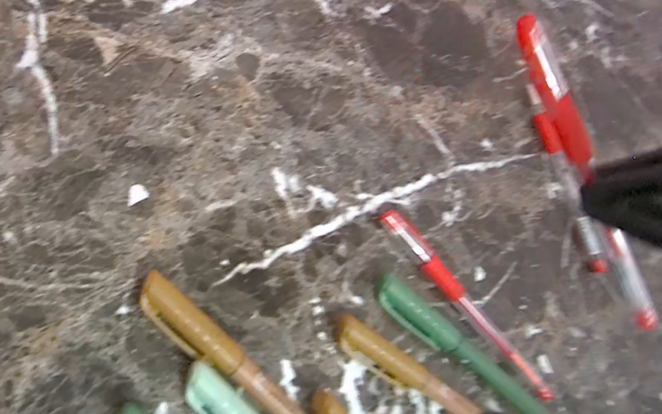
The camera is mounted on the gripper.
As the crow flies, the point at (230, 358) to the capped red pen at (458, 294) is 0.158 m.
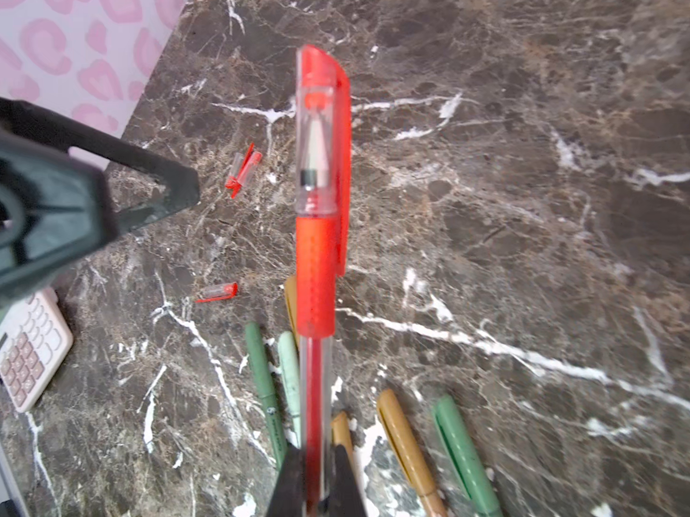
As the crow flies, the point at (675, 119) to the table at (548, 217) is 0.083 m.
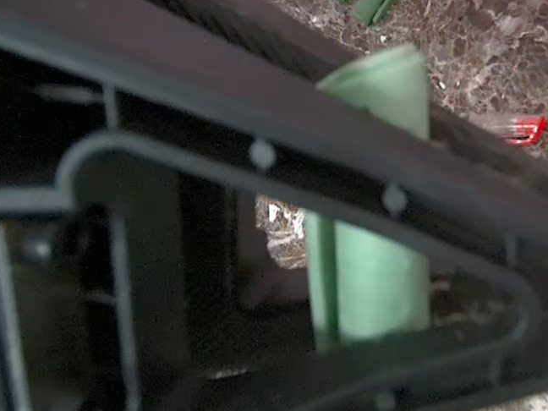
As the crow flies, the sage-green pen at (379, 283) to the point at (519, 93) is 0.220 m.
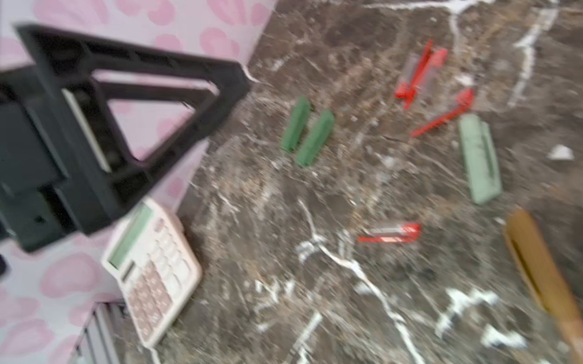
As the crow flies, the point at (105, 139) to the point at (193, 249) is 0.297 m.
